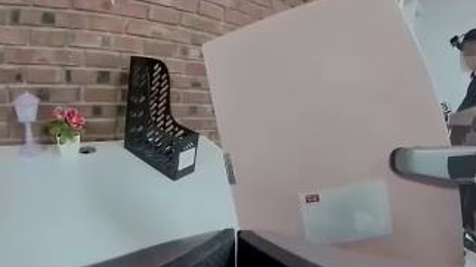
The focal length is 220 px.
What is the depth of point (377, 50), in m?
0.195
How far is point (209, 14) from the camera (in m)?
0.810
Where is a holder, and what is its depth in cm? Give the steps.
Location: (157, 139)
Opposite edges: (158, 170), (166, 66)
Span in pixels = √((166 - 158)² + (170 - 66)²) = 104 px
True span ≈ 31.9 cm
Distance from the camera = focal length · true span / span in pixels = 220 · 31.9 / 104 = 67.5 cm
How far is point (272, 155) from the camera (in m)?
0.236
